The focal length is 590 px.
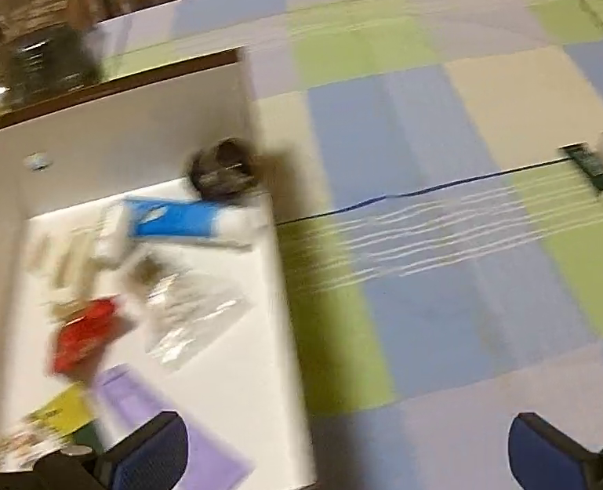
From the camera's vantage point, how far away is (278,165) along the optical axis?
0.504 metres

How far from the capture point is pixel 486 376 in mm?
348

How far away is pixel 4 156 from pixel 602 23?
25.76 inches

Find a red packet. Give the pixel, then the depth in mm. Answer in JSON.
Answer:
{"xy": [87, 332], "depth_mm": 387}

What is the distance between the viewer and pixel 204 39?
66.9cm

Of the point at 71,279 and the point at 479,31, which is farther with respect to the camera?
the point at 479,31

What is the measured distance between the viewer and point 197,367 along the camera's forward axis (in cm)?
38.7

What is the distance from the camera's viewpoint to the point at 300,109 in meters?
0.552

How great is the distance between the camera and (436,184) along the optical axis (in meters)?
0.464

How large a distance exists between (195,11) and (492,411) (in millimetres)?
619

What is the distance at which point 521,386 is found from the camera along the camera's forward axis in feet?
1.112

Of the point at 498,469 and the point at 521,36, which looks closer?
the point at 498,469

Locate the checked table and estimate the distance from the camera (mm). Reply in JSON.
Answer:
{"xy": [487, 281], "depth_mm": 396}

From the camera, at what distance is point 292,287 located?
1.368ft

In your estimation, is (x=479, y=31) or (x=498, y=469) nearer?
(x=498, y=469)

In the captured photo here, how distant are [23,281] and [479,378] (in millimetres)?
372

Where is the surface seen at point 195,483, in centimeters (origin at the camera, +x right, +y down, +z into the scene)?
(-6.5, 14.0, 32.4)

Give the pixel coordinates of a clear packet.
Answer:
[193,316]

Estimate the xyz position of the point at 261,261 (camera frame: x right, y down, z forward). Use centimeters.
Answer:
(-3.0, 1.2, 43.9)

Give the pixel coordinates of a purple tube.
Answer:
[198, 453]

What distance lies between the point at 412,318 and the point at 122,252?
0.231 meters
